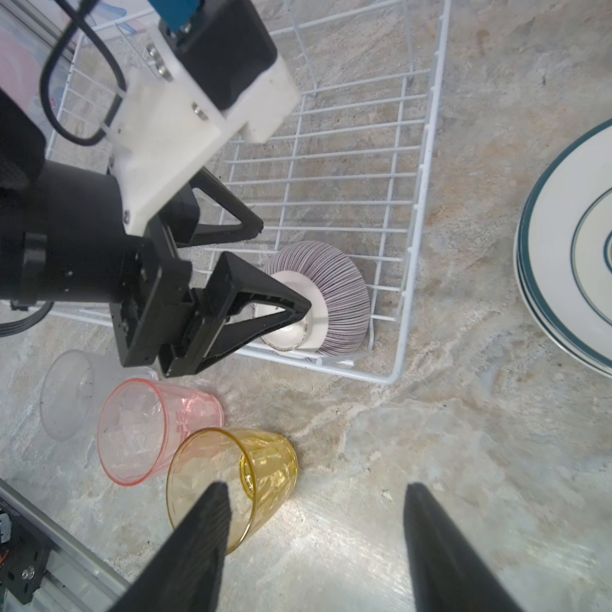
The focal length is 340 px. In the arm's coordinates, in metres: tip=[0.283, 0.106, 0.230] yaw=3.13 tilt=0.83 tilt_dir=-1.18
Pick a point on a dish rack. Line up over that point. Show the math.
Dish rack: pixel (333, 183)
Where the gripper would land: (413, 438)
Error right in the picture ≈ -0.065 m
Error up in the picture ≈ 0.244 m
Picture right, in the arm's axes = (cos(yaw), sin(yaw)) = (cos(3.13), sin(3.13)) = (-1.000, 0.012)
Picture up, in the arm's axes = (-sin(yaw), cos(yaw)) = (-0.012, -1.000)
Move = error right × picture right + error up × picture up = -0.065 × (-1.000, 0.012) + 0.244 × (-0.012, -1.000) = (0.062, -0.245) m
New position = tip + move = (0.283, 0.106) + (0.062, -0.245) = (0.345, -0.139) m
Distance to move = √(0.062² + (-0.245)²) = 0.253 m
Already lined up (within 0.02 m)? 0.253 ≥ 0.02, so no
